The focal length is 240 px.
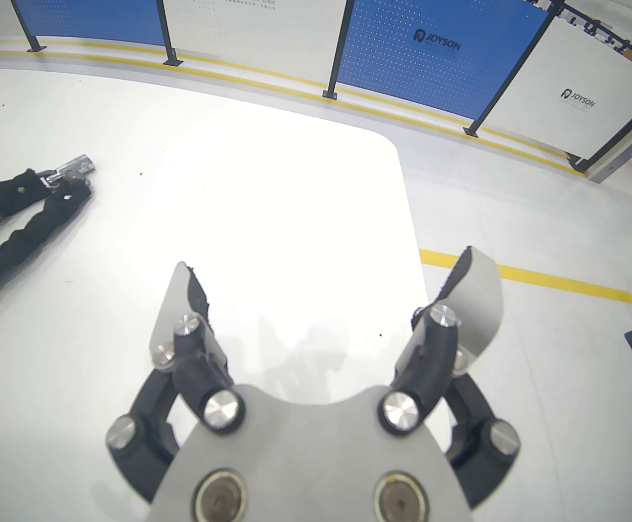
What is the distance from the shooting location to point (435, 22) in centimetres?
168.1

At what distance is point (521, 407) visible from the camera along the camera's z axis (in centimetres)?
96.2

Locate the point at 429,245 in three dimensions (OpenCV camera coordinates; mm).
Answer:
(698, -46, 1407)

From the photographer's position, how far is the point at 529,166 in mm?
2128

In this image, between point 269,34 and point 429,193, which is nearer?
point 429,193

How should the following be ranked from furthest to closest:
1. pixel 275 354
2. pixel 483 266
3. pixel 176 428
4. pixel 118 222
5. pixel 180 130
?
pixel 180 130, pixel 118 222, pixel 275 354, pixel 176 428, pixel 483 266

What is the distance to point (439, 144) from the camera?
2.046m

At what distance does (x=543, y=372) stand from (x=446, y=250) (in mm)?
754

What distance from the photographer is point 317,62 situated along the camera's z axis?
6.666 feet

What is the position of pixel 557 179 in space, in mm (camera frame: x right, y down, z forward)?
(2348, -712, 2107)

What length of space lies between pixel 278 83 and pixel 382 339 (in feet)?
8.290

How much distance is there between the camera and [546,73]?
1.751m

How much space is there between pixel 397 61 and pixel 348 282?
2484mm

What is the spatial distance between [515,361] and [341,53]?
8.212ft

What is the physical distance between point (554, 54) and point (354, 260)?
2.825m

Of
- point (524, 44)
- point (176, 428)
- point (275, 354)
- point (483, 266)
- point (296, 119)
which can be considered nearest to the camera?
point (483, 266)

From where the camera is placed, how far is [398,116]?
2154 mm

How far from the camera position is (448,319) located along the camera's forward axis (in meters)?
0.079

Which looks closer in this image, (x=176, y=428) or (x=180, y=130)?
(x=176, y=428)

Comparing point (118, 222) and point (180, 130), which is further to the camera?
point (180, 130)

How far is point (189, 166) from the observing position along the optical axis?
0.298m

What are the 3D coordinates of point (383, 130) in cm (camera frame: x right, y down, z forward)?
(61.1, -105.5, 200.3)

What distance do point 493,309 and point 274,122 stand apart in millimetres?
406
